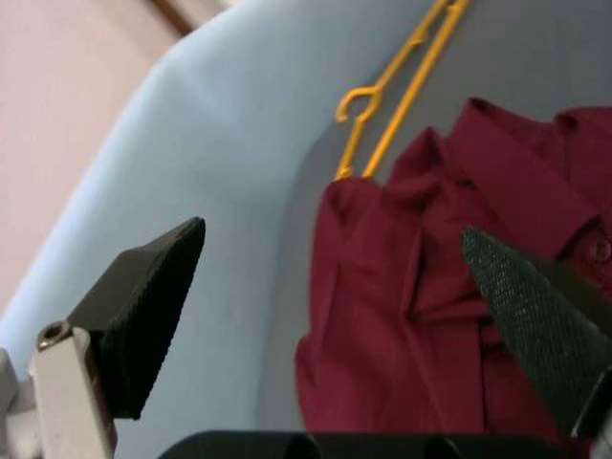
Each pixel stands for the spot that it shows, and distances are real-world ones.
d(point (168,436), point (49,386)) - 44.1 centimetres
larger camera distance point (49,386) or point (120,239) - Point (120,239)
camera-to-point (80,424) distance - 5.9 centimetres
